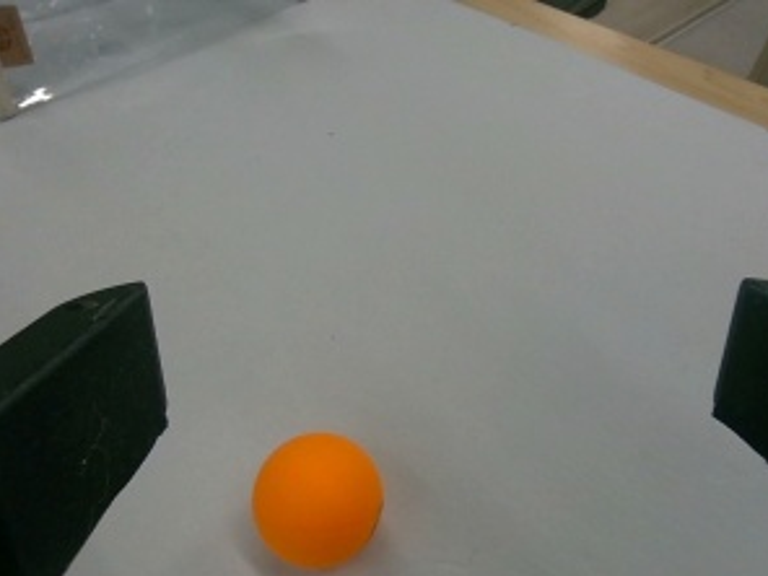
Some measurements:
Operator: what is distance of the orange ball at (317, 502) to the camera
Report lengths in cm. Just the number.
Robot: 16.2
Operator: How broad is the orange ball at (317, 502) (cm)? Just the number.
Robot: 3.8
